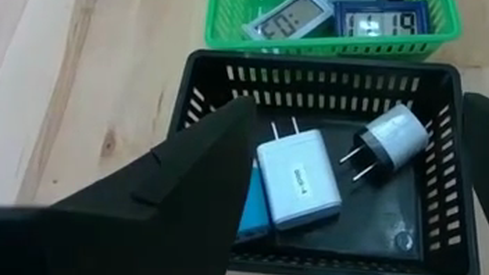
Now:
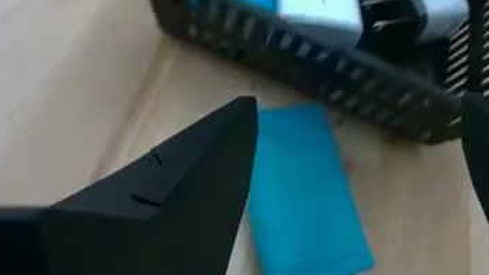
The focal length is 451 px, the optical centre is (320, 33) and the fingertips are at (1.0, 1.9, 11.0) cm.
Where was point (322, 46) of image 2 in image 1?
[307, 255]
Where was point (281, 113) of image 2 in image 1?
out of view
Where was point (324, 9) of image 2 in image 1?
[306, 199]
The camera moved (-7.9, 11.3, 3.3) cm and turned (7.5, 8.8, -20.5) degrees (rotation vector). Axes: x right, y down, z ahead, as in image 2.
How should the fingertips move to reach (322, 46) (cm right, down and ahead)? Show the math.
In image 1: (307, 255)
Lens distortion: small
Without the rotation = (307, 255) rotated by (-7.5, -8.8, 20.5) degrees = (137, 307)
Shift in y = 307 - 46 = 261 px
Pixels from centre = 307 - 33 = 274 px
Depth = (focal length * move down - pixels from centre * move ahead) / shift = (451 * 11.3 - 274 * 3.3) / 261 = (5096.3 - 904.2) / 261 = 4192.1 / 261 = 16.1 cm
Right of the camera = (x - centre x) * depth / focal length = (322 - 320) * 16.1 / 451 = 0.1 cm
Down from the camera = (y - centre y) * depth / focal length = (46 - 33) * 16.1 / 451 = 0.5 cm
From the fingertips = (right, down, depth) - fingertips = (0.1, 0.5, 16.1) - (1.0, 1.9, 11.0) = (-0.9, -1.4, 5.1) cm
Between the fingers? no
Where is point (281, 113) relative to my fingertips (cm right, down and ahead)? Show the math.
In image 1: out of view, so can't triangulate
Depth by eye ~ 16.8 cm
Right of the camera = (x - centre x) * depth / focal length = (281 - 320) * 16.8 / 451 = -1.5 cm
Down from the camera = (y - centre y) * depth / focal length = (113 - 33) * 16.8 / 451 = 3.0 cm
From the fingertips = (right, down, depth) - fingertips = (-1.5, 3.0, 16.8) - (1.0, 1.9, 11.0) = (-2.5, 1.1, 5.8) cm
Between the fingers? no
